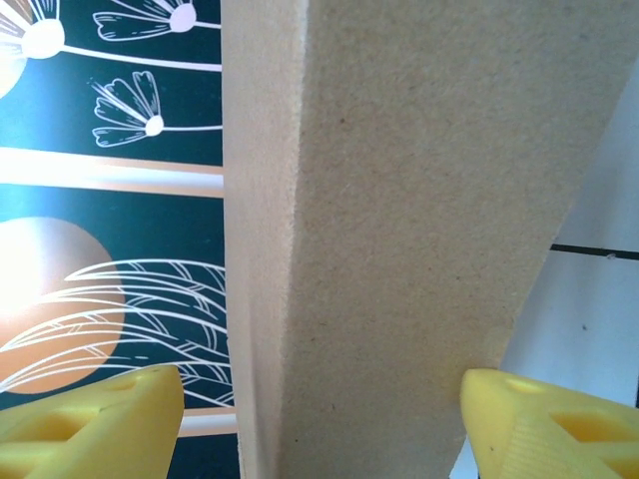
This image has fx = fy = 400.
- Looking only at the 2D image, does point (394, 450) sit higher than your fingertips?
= no
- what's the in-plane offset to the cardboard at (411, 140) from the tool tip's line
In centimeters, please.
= 1.4 right; 5.9 up
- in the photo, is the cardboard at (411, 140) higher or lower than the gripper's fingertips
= higher
